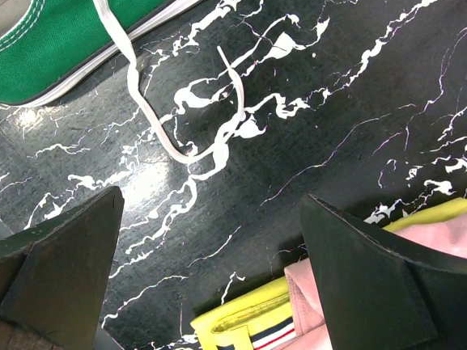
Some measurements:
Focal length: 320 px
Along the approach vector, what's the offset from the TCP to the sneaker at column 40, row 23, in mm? Around 91 mm.
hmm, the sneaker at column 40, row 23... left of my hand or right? Left.
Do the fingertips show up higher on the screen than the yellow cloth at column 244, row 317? Yes.
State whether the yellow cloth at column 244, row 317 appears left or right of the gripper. Right.
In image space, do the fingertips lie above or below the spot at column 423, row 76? Below.
